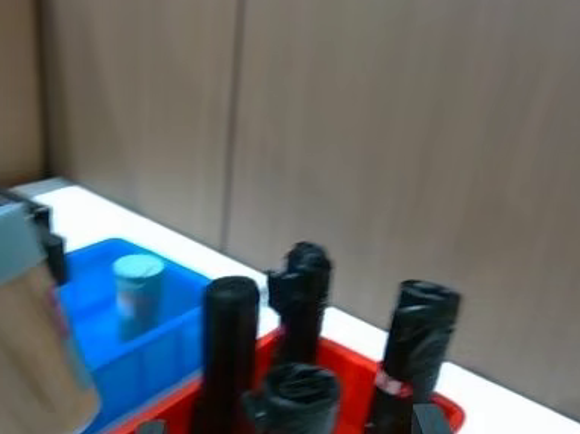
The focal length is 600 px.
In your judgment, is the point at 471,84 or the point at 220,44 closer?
the point at 471,84

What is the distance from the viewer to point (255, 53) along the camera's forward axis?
69.5 cm

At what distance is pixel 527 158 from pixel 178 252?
458 mm

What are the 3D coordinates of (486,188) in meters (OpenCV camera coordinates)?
(0.186, -0.026, 0.572)

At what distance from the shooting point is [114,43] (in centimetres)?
83.1

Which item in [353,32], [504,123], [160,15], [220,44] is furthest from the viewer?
[160,15]

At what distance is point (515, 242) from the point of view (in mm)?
568

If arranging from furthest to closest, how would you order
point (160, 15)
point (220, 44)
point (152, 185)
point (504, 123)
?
point (152, 185) → point (160, 15) → point (220, 44) → point (504, 123)

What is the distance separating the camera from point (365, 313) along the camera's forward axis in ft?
2.276

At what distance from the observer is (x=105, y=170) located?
92.1 centimetres

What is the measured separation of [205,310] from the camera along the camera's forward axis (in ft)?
1.299

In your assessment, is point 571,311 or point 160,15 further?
point 160,15

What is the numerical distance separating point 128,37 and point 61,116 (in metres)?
0.215

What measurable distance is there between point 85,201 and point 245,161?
0.323m

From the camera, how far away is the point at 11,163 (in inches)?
37.26

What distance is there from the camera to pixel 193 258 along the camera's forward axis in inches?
31.27

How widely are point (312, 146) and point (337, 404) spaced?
412 mm

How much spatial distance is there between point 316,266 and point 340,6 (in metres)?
0.295

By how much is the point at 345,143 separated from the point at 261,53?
14.6cm

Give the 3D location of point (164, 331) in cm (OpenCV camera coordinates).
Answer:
(-10.8, 9.9, 50.8)

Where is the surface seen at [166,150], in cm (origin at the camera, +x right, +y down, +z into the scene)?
(-17.1, -9.1, 82.7)

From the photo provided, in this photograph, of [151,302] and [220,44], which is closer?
[151,302]

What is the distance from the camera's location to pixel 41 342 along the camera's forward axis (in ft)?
0.630
